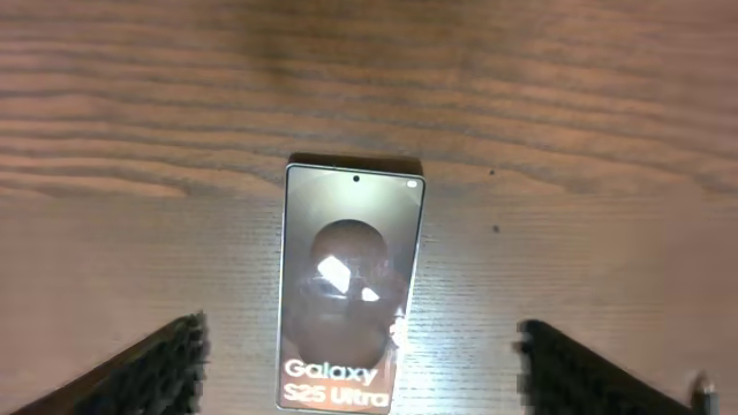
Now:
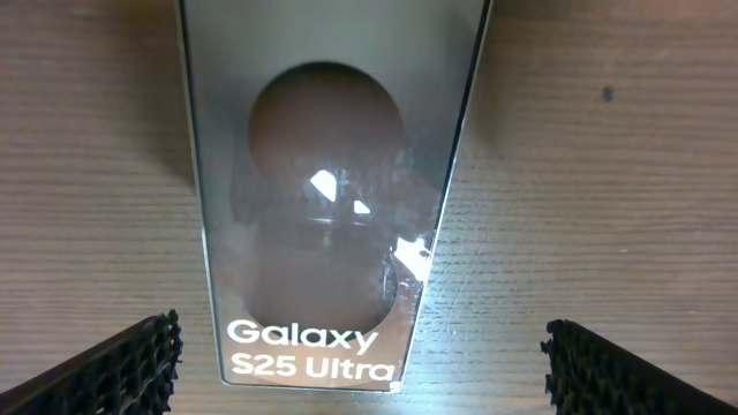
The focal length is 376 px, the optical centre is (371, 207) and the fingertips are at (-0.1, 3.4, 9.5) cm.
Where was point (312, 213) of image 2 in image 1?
[340, 293]
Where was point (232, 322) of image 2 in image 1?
[289, 361]
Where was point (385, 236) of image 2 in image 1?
[380, 306]
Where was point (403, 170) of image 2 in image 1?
[388, 270]
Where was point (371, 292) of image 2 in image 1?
[372, 342]
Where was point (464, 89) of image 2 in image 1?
[416, 231]
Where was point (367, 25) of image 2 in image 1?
[369, 206]
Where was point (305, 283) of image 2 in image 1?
[335, 334]
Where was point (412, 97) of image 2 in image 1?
[391, 234]
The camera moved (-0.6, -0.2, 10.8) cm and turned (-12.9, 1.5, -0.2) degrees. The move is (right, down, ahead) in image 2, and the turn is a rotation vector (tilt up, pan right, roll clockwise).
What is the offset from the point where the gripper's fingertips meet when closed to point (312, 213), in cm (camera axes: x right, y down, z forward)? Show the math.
Same point in image 1: (340, 293)
Lens distortion: small
Corrected for the turn = (340, 293) rotated by (12.9, -1.5, 0.2) degrees = (331, 207)
Parallax in x = 331 - 312 = 19 px
Pixels from centre = 331 - 371 = -40 px
Depth = (focal length * move right - pixels from centre * move ahead) / parallax = (376 * (-0.6) - (-40) * 10.8) / 19 = (-225.6 - (-432)) / 19 = 206.4 / 19 = 10.9 cm
Right of the camera = (x - centre x) * depth / focal length = (312 - 371) * 10.9 / 376 = -1.7 cm
Down from the camera = (y - centre y) * depth / focal length = (213 - 207) * 10.9 / 376 = 0.2 cm
Offset = (right, down, depth) - fingertips = (-1.7, 0.2, 10.9) - (-0.1, 3.4, 9.5) = (-1.6, -3.2, 1.4) cm
If I closed now, would that point be between the fingertips? no
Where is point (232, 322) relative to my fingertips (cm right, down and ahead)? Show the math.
Same point in image 1: (289, 361)
Lens distortion: small
Corrected for the turn = (289, 361) rotated by (12.9, -1.5, 0.2) degrees = (284, 269)
Parallax in y = 269 - 322 = -53 px
Pixels from centre = 269 - 207 = 62 px
Depth = (focal length * move down - pixels from centre * move ahead) / parallax = (376 * (-0.2) - 62 * 10.8) / (-53) = (-75.2 - 669.6) / (-53) = -744.8 / (-53) = 14.1 cm
Right of the camera = (x - centre x) * depth / focal length = (232 - 371) * 14.1 / 376 = -5.2 cm
Down from the camera = (y - centre y) * depth / focal length = (322 - 207) * 14.1 / 376 = 4.3 cm
Offset = (right, down, depth) - fingertips = (-5.2, 4.3, 14.1) - (-0.1, 3.4, 9.5) = (-5.1, 0.9, 4.6) cm
If I closed now, would that point be between the fingertips? no
